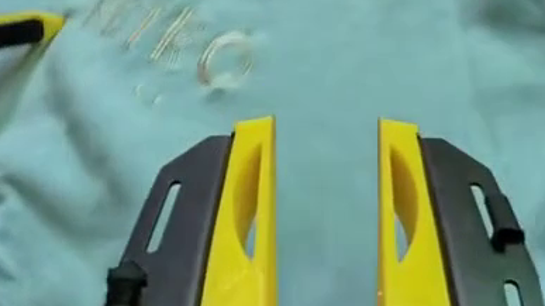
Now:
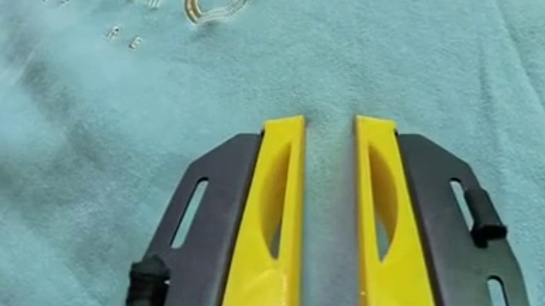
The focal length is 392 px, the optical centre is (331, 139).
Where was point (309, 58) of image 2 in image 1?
[300, 124]
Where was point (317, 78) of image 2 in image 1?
[306, 142]
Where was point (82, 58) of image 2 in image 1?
[114, 115]
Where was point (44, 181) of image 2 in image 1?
[87, 220]
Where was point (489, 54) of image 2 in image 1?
[453, 120]
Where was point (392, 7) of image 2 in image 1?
[372, 76]
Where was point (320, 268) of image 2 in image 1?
[301, 299]
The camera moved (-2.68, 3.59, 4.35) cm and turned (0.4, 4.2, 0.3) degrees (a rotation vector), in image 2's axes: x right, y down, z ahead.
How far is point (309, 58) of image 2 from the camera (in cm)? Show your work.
Match in image 1: (300, 124)
Lens distortion: small
Corrected for the turn = (300, 124) rotated by (-0.4, -4.2, -0.3) degrees = (271, 127)
Disparity in y = 127 - 58 = 69 px
Pixels from centre = 127 - 139 = -12 px
Depth = (focal length * move down - pixels from centre * move ahead) / disparity = (392 * 3.59 - (-12) * 4.35) / 69 = (1407.28 - (-52.2)) / 69 = 1459.48 / 69 = 21.2 cm
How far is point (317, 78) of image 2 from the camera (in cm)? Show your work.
Match in image 1: (306, 142)
Lens distortion: small
Corrected for the turn = (306, 142) rotated by (-0.4, -4.2, -0.3) degrees = (277, 145)
Disparity in y = 145 - 78 = 67 px
Pixels from centre = 145 - 139 = 6 px
Depth = (focal length * move down - pixels from centre * move ahead) / disparity = (392 * 3.59 - 6 * 4.35) / 67 = (1407.28 - 26.1) / 67 = 1381.18 / 67 = 20.6 cm
